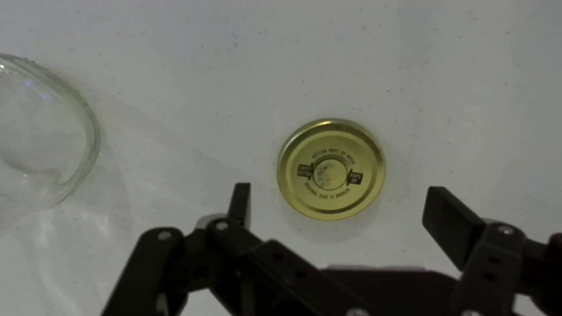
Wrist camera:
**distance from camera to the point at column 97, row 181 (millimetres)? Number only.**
217

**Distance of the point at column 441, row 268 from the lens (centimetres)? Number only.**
23.0

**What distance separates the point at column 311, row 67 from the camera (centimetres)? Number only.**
18.1

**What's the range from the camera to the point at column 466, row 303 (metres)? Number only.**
0.073

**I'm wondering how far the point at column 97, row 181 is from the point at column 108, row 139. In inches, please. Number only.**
1.3

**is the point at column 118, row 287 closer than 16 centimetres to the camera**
Yes

